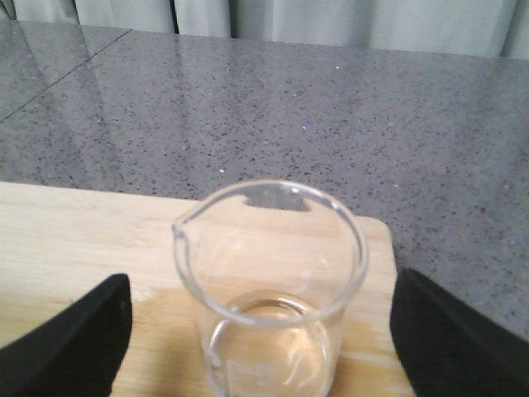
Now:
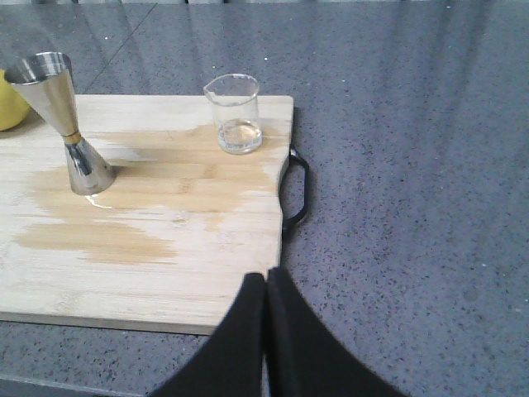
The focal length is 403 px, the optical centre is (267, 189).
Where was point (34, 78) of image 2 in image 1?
out of view
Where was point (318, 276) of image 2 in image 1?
out of view
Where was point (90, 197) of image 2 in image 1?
out of view
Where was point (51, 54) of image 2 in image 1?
out of view
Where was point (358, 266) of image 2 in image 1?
out of view
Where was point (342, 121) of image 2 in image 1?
[505, 291]
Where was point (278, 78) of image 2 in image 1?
[332, 166]
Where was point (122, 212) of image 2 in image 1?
out of view
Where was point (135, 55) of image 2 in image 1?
[73, 100]
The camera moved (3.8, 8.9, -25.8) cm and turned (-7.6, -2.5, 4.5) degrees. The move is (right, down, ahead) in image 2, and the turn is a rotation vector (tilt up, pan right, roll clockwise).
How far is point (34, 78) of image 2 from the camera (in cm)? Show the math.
Same point in image 1: out of view, so can't triangulate
Depth by eye ≈ 30.3 cm
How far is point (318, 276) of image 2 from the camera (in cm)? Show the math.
Same point in image 1: out of view, so can't triangulate
Depth by eye ≈ 31.0 cm
